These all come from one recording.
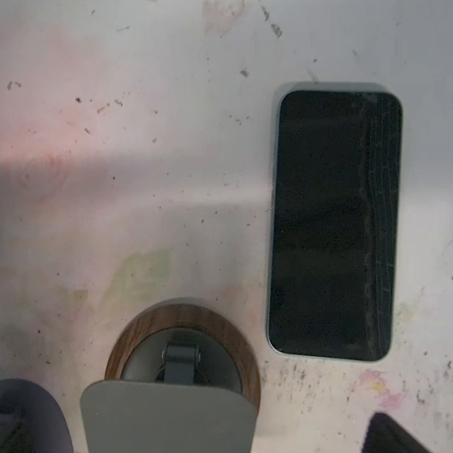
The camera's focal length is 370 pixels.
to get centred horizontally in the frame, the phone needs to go left.
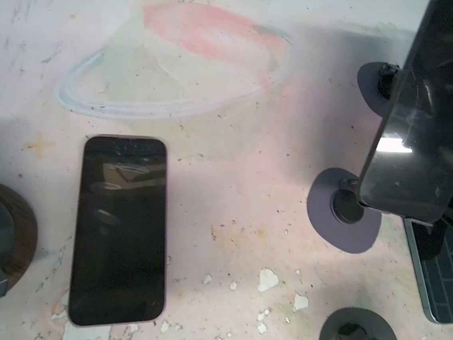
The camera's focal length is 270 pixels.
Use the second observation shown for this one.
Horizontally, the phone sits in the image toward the left.
